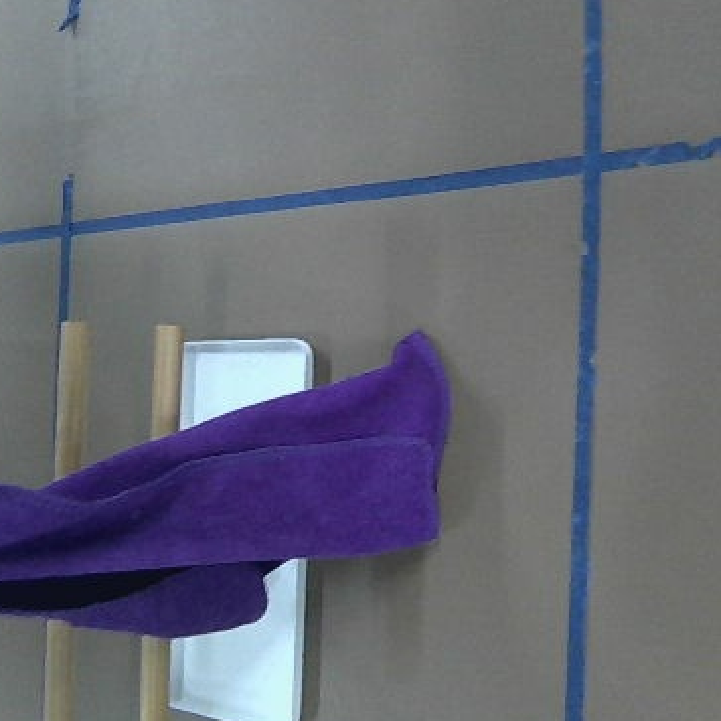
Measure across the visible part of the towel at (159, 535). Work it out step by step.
Real span ≈ 10.6 cm
Edge pixels: (134, 447), (187, 635)
Apparent span = √((187 - 134)² + (635 - 447)²) = 195 px
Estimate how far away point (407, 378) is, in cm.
51.3
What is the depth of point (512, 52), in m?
0.506
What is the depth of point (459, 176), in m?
0.520
